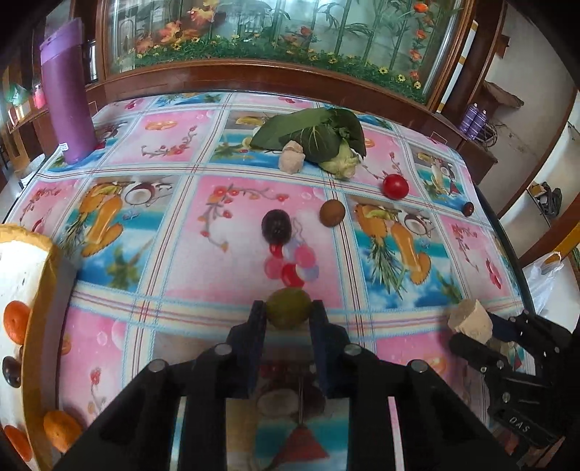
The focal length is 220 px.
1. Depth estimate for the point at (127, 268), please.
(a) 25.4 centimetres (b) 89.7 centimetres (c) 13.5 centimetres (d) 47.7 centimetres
(c) 13.5 centimetres
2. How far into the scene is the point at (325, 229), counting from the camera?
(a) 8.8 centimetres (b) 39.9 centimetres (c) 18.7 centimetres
(c) 18.7 centimetres
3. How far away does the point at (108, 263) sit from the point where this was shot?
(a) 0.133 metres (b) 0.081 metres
(a) 0.133 metres
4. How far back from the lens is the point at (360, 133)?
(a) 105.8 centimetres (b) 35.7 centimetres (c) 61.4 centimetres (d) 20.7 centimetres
(d) 20.7 centimetres
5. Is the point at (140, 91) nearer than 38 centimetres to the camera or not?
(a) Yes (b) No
(b) No
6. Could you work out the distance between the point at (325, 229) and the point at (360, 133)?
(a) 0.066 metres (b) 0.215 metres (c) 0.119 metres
(c) 0.119 metres
